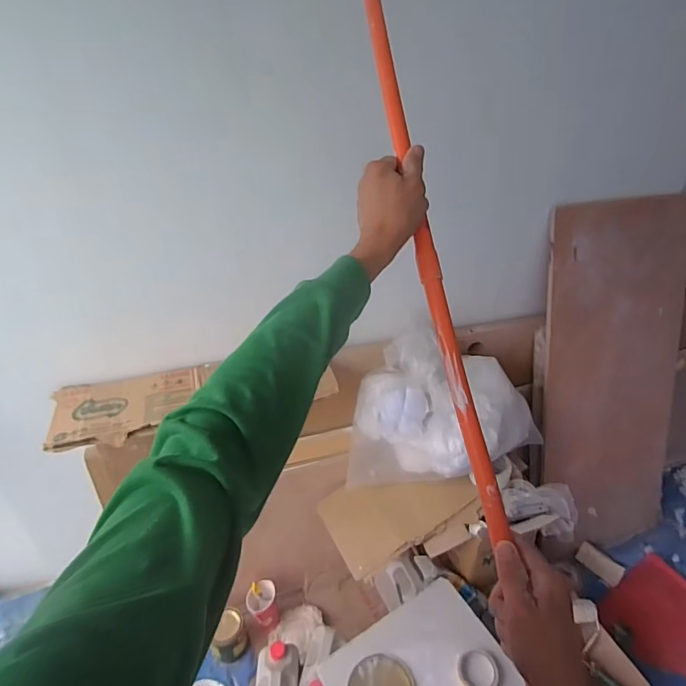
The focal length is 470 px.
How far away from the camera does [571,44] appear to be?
1292 millimetres

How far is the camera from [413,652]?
1.124 m

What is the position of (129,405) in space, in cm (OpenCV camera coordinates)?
(-51.3, 15.3, 115.8)

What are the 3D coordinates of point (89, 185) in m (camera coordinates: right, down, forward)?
(-0.611, -0.383, 1.166)

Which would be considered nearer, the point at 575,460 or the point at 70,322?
the point at 70,322

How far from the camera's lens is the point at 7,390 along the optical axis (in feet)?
4.061

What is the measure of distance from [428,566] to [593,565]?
2.528 feet

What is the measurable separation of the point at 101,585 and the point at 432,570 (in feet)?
4.411

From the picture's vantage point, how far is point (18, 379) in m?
1.245

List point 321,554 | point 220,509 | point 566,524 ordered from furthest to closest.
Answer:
1. point 321,554
2. point 566,524
3. point 220,509

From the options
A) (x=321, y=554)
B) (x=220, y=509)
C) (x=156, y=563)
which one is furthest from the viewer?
(x=321, y=554)

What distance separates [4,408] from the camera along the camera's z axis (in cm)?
125.9

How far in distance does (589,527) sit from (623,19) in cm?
167.9

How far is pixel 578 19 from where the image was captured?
1255mm

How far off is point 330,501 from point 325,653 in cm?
38.7

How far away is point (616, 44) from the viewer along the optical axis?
1.268m

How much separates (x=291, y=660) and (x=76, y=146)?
1.393 meters

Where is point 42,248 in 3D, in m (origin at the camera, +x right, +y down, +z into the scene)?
(-0.733, -0.232, 1.186)

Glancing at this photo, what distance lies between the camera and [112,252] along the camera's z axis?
1.268 m

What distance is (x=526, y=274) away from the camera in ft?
5.097

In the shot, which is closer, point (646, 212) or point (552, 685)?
point (552, 685)

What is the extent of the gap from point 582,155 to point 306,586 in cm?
167.6

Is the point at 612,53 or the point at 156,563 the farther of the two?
the point at 612,53
